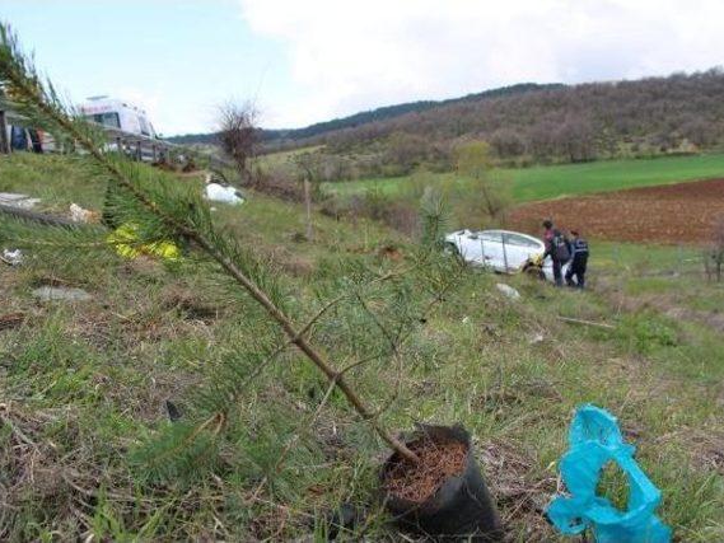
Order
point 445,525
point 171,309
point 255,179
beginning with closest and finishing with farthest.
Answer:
point 445,525 → point 171,309 → point 255,179

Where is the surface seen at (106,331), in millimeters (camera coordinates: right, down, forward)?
(-1264, 296, 3682)

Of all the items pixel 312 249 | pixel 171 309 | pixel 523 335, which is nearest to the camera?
pixel 171 309

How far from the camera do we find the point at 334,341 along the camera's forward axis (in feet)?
8.19

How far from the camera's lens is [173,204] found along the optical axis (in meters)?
1.67

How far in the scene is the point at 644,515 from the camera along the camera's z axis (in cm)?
225

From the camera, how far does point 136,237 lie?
169cm

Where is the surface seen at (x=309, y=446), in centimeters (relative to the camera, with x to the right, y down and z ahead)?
(-18, 62, 263)

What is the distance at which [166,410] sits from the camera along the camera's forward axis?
9.55ft

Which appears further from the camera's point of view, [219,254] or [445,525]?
[445,525]

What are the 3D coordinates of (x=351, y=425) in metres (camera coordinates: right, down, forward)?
(-0.04, 0.56, 2.69)

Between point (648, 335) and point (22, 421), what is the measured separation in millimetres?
10122

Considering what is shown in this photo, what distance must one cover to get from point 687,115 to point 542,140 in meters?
17.5

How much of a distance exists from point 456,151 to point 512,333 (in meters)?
37.1

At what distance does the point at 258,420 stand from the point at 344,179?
24432 mm

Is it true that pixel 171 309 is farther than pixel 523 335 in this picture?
No

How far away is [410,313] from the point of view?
7.81ft

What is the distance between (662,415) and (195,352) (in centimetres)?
281

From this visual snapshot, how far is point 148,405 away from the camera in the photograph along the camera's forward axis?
9.66ft

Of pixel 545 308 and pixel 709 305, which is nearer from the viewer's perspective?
pixel 545 308

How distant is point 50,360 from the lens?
3036 mm

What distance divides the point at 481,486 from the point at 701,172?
63.4 m

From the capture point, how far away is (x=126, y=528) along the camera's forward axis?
222 cm
